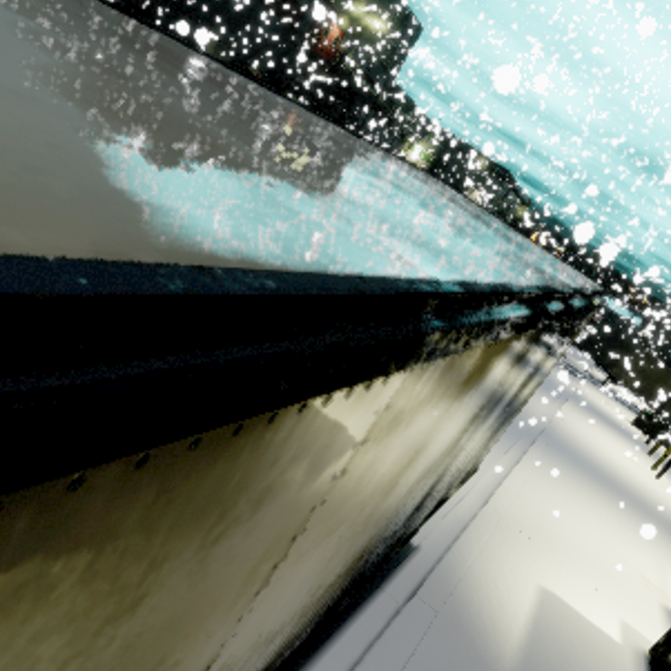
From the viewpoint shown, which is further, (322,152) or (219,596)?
(322,152)

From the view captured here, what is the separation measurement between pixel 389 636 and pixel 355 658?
18.5 inches

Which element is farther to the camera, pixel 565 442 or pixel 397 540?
pixel 565 442

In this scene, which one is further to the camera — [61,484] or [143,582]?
[143,582]

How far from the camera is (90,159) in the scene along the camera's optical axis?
3.60ft

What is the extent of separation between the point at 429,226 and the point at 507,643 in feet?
22.2

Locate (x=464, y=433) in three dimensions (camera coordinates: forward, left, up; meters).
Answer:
(4.60, -0.84, -0.66)

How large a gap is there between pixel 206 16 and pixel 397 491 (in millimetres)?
44545

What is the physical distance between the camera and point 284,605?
9.05 feet

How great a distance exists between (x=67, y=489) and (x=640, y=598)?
47.3 ft

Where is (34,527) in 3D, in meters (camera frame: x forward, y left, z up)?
(0.77, 0.34, -0.22)

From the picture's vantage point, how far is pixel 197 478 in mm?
1105

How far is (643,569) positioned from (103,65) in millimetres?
15870

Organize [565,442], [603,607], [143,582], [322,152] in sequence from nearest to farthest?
1. [143,582]
2. [322,152]
3. [603,607]
4. [565,442]

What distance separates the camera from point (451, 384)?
2746 mm

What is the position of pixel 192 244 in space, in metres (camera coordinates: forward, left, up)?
(1.00, 0.19, 0.12)

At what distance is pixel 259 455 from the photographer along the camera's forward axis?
4.27 feet

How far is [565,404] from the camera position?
32151mm

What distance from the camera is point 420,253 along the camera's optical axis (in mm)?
2256

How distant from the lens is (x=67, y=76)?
159cm

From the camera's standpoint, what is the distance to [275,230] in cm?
137

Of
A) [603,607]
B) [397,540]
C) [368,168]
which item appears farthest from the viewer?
[603,607]

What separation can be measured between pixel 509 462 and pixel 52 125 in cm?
1735
